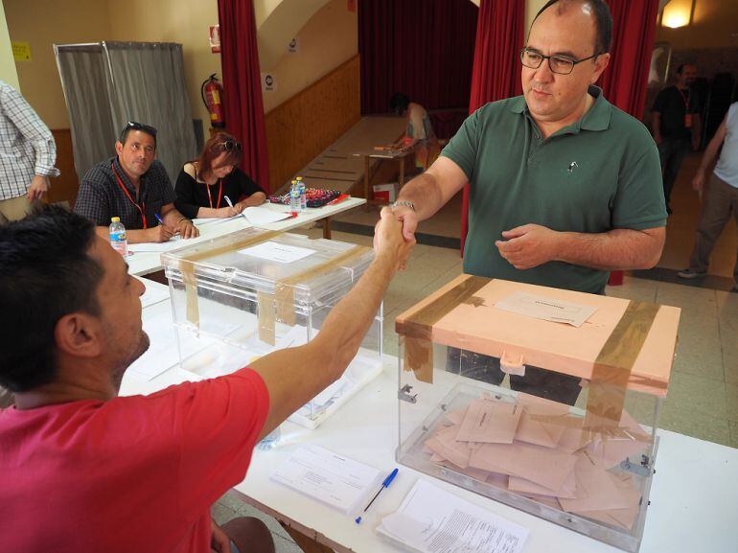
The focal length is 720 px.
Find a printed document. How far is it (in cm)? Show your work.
Location: (328, 477)
Endpoints: (281, 466), (378, 488)
Apparent size = sqrt((378 - 281)**2 + (488 - 466)**2) = 99 px
Physical size ~ 18.4 cm
Depth = focal length * physical size / apparent size = 720 * 18.4 / 99 = 133.8 cm
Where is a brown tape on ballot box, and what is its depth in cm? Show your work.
Location: (616, 369)
Endpoints: (592, 433), (641, 302)
Apparent size = sqrt((641 - 592)**2 + (433 - 302)**2) = 140 px
Physical size ~ 22.6 cm
Depth = focal length * physical size / apparent size = 720 * 22.6 / 140 = 116.2 cm
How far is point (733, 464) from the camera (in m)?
1.35
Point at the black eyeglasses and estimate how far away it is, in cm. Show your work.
Location: (552, 61)
Endpoints: (520, 57), (599, 55)
Apparent size = sqrt((599 - 520)**2 + (57 - 55)**2) = 79 px
Physical size ~ 17.1 cm
Depth = focal length * physical size / apparent size = 720 * 17.1 / 79 = 155.8 cm
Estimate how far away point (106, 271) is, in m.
1.07
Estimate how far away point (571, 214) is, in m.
1.65
